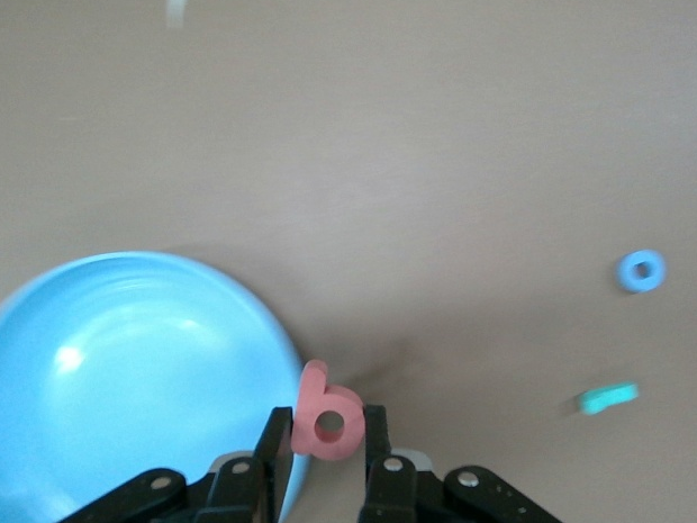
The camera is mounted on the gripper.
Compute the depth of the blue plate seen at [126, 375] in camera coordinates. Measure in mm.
264 millimetres

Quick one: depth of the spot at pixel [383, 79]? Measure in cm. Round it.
27 centimetres

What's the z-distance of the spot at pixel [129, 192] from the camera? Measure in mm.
272 millimetres

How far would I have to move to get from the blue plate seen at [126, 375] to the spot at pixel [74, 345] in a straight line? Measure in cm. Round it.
4 centimetres

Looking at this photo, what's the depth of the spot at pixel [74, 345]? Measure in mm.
264 millimetres

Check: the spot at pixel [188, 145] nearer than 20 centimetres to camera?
no

